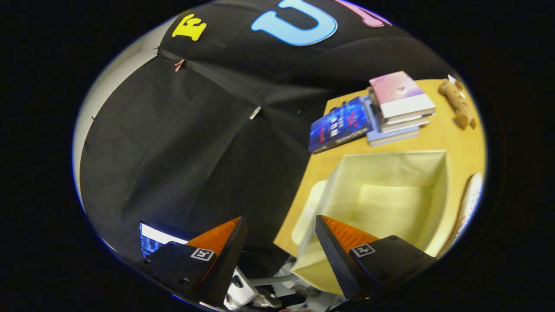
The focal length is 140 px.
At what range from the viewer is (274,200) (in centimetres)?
89.1

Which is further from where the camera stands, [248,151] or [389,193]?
[248,151]

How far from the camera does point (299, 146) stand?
1060mm

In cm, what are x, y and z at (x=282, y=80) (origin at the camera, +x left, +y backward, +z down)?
(-0.6, -68.8, -53.1)

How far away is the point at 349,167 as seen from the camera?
0.24 meters

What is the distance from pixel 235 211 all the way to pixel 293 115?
79.8 centimetres

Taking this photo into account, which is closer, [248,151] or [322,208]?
[322,208]

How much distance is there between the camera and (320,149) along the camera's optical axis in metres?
0.55

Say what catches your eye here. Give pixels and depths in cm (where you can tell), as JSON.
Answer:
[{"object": "wooden table", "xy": [451, 134]}, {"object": "blue book", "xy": [340, 125], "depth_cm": 47.0}, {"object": "brown plush toy", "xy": [457, 103]}, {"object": "white shoe", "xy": [470, 204]}, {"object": "lit screen", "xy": [151, 240]}, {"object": "storage box", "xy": [390, 173], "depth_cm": 21.3}]

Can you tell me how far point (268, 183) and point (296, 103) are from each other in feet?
2.02

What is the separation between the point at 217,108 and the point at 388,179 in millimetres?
882

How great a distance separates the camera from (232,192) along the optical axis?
751 mm

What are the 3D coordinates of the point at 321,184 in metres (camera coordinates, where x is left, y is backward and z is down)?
(-0.142, -0.476, 0.093)

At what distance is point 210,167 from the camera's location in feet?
2.29

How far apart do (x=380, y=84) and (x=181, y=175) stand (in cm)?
97.8

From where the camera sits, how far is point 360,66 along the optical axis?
41.4cm

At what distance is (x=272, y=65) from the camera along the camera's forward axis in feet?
1.92
